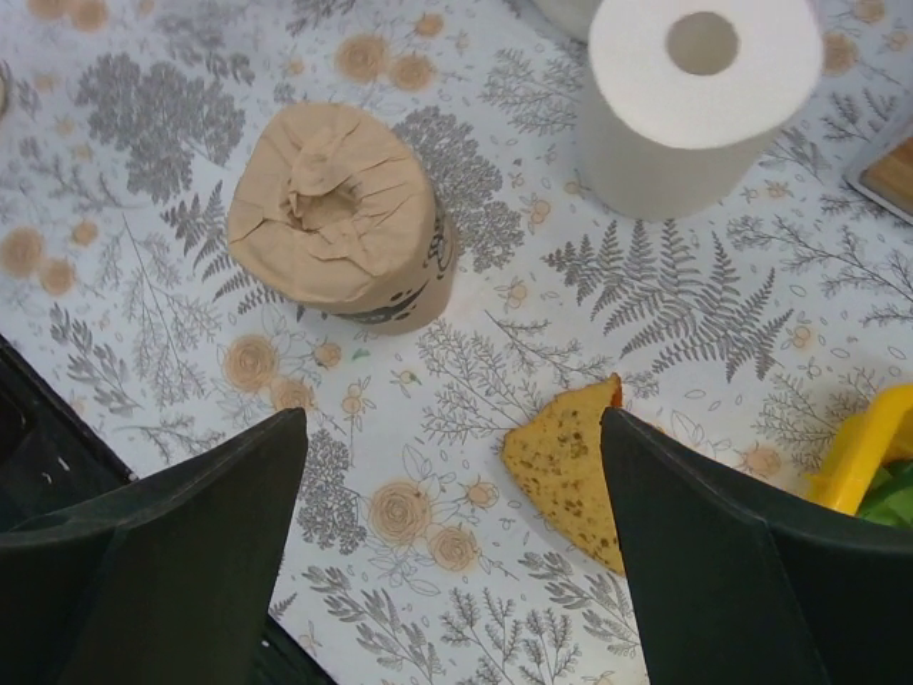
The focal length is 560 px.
**Question:** Drawing a vertical divider line midway between the tan paper towel roll @ (x=337, y=221) and the plain white paper-towel roll @ (x=695, y=82), which side of it is the plain white paper-towel roll @ (x=695, y=82) on, left or right?
**Answer:** right

**Question:** To list the plain white paper-towel roll @ (x=695, y=82) ahead of the tan paper towel roll @ (x=337, y=221) when naming things across the image from one edge to the other, which edge, left or right, do you begin at?
**Answer:** right

**Question:** A scanner reads this picture one horizontal line at a time, beginning with the bottom line. Which of the plain white paper-towel roll @ (x=695, y=82) or the tan paper towel roll @ (x=337, y=221) does it reach first?
**Answer:** the tan paper towel roll

